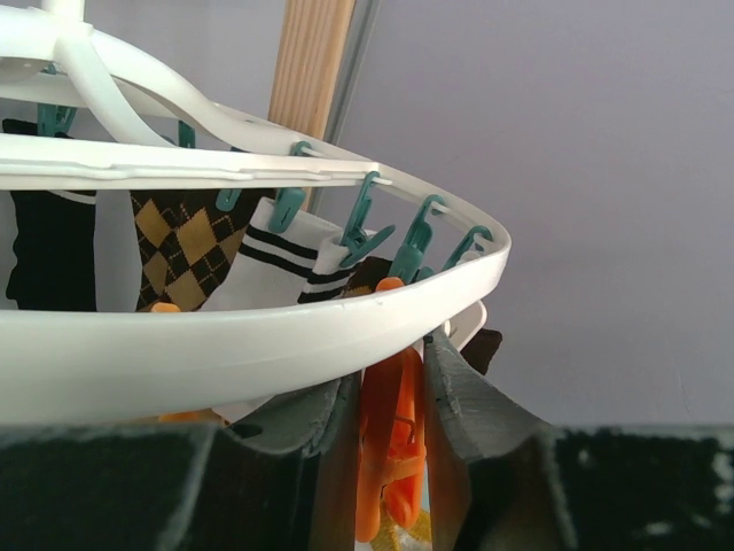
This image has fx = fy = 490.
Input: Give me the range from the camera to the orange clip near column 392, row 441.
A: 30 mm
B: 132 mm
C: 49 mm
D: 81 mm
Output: B
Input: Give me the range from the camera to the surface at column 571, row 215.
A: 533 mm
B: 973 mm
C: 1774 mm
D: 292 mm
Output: A
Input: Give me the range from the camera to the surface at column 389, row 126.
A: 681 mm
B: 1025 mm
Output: A
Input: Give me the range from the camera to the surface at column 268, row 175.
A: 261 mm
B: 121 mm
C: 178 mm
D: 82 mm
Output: A
